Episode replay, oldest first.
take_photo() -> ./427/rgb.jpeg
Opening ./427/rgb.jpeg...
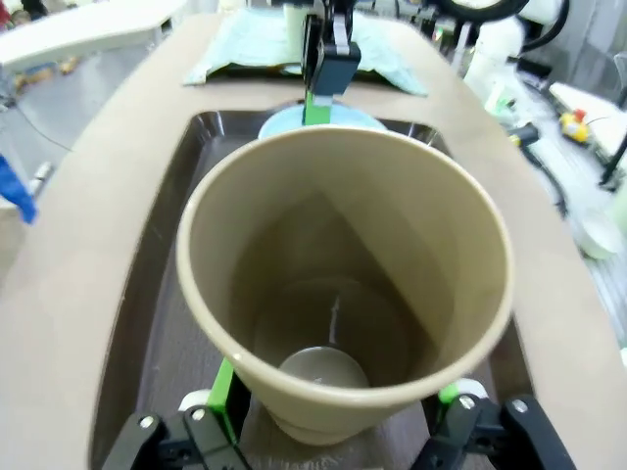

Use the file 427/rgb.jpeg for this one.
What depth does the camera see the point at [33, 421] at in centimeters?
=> From where the picture was taken, the point at [33, 421] is about 17.3 cm away.
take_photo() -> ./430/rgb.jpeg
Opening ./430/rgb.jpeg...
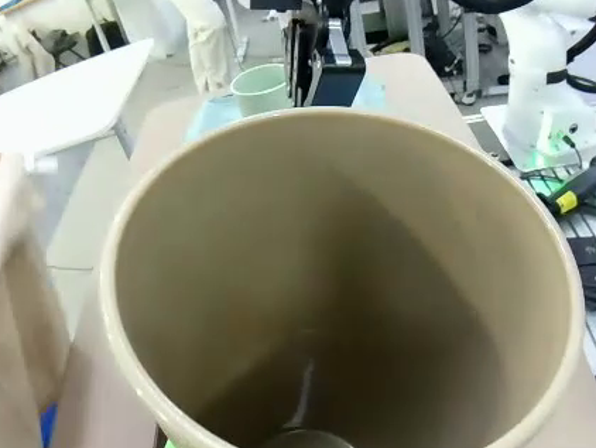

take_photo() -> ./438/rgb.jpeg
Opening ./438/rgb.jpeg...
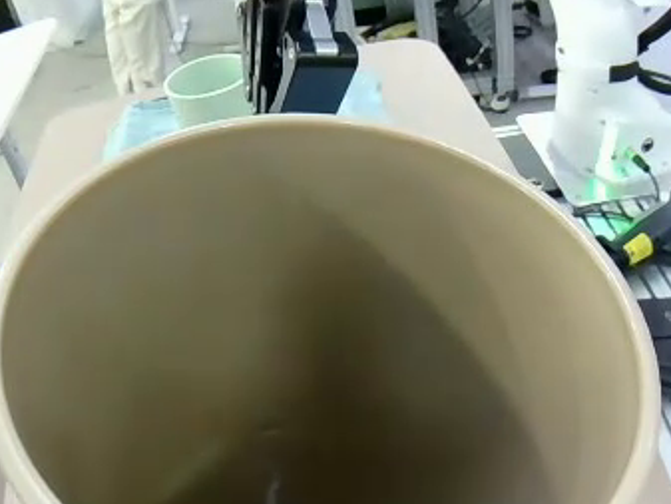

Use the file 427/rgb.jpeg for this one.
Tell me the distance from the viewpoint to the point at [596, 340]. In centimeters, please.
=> Measured from the camera, the point at [596, 340] is 25.2 cm away.
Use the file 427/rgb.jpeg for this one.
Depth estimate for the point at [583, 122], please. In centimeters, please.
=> Relative to the camera, the point at [583, 122] sits at a depth of 75.6 cm.
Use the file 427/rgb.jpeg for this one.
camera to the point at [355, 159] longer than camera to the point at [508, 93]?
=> No
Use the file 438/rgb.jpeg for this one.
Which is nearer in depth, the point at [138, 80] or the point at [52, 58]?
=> Weighing the point at [138, 80] against the point at [52, 58] for camera distance, the nearer is the point at [138, 80].
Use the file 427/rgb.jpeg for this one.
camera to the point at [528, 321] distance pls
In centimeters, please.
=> The camera depth at the point at [528, 321] is 26.4 cm.
